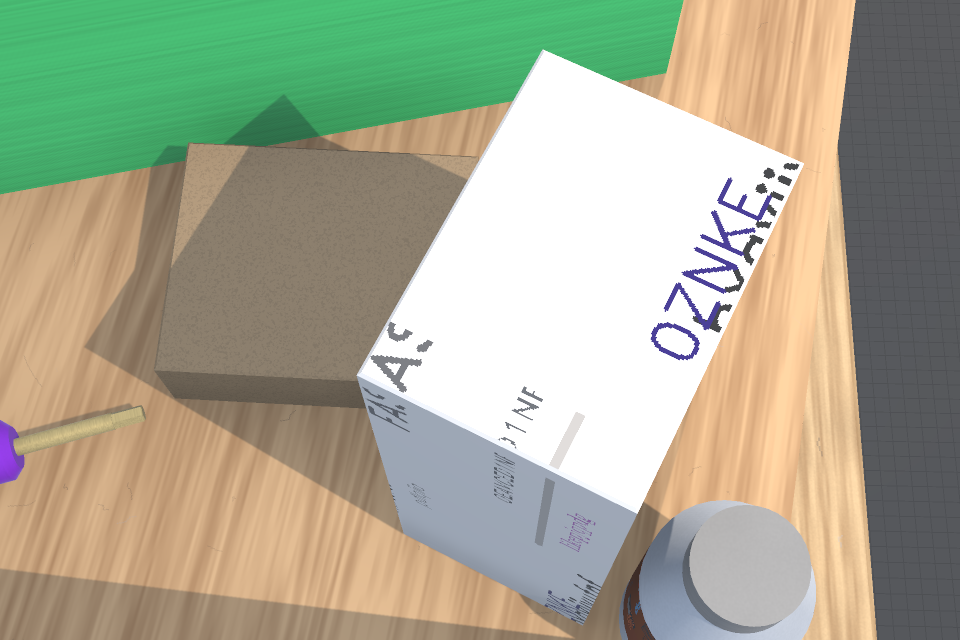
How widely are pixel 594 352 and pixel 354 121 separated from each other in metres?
0.227

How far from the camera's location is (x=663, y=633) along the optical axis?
1.155 feet

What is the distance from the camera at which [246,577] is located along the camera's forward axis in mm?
429

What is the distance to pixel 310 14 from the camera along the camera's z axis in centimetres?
41.3

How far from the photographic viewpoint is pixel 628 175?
0.959 ft

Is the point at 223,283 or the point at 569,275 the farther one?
the point at 223,283

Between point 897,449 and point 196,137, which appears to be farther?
point 897,449

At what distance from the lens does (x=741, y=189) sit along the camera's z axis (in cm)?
29.1

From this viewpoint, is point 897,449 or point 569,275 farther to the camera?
point 897,449

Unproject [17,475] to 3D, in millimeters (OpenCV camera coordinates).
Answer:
(-150, 50, 432)

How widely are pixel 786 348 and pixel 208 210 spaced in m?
0.200

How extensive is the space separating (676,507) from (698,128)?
0.175 meters

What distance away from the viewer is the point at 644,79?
19.36 inches

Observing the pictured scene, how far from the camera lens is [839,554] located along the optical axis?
430 millimetres

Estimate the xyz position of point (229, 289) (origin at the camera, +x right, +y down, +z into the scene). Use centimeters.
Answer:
(-8.1, -1.0, 42.9)

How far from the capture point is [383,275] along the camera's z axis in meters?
0.431

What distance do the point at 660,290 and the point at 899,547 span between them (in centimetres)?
105.4
